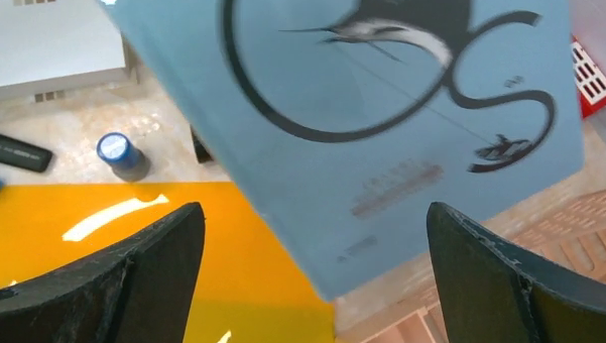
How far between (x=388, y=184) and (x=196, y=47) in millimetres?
95

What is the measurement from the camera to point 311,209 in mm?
184

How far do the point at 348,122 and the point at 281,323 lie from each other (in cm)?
29.9

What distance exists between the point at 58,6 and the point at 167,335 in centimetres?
43.2

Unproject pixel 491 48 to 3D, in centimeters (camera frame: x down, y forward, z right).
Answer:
(-4.7, 16.1, 7.2)

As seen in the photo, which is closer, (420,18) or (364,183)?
(420,18)

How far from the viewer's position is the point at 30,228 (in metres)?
0.421

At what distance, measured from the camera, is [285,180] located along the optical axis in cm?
17.4

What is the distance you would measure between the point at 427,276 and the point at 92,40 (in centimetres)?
40.4

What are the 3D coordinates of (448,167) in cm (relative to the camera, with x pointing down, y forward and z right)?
(-0.2, 18.8, 6.4)

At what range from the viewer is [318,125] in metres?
0.164

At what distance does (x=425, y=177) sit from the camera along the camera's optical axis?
0.188 m

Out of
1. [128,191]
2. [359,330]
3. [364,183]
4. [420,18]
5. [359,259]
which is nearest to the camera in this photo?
[420,18]

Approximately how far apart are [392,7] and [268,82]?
0.163ft

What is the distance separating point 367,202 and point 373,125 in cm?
3.7

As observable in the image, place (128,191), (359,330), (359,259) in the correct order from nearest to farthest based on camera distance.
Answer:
(359,259), (359,330), (128,191)

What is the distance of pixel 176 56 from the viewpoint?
0.141m

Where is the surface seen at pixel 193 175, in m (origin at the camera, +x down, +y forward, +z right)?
(0.003, 0.448, -0.110)

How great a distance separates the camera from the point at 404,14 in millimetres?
147

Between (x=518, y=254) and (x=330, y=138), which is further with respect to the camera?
(x=330, y=138)

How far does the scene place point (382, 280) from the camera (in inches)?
17.17

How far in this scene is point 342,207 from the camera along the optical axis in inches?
7.38
